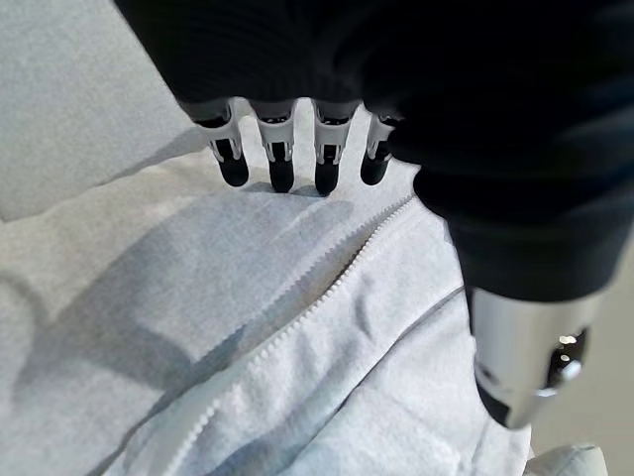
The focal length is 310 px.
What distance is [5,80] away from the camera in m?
0.244

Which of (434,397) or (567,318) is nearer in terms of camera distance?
(567,318)

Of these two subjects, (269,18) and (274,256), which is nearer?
(269,18)

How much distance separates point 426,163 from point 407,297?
0.479 ft

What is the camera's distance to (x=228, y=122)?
124mm

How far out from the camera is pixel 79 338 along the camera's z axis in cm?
16.0

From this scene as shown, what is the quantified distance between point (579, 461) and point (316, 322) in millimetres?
425

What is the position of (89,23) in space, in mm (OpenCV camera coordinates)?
(-189, -188, 248)

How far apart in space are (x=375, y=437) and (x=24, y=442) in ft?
0.570

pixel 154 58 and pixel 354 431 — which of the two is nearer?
pixel 154 58

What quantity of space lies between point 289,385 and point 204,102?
0.136 m

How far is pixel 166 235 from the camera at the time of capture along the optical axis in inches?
7.01

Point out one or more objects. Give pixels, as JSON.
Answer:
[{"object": "zip", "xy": [328, 297]}]

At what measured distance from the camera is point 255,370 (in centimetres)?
16.3

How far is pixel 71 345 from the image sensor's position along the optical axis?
0.158 meters

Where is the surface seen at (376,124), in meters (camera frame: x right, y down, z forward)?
(0.024, -0.060, 0.142)

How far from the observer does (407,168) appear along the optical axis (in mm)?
228

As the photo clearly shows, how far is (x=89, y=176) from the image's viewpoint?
30.0 centimetres
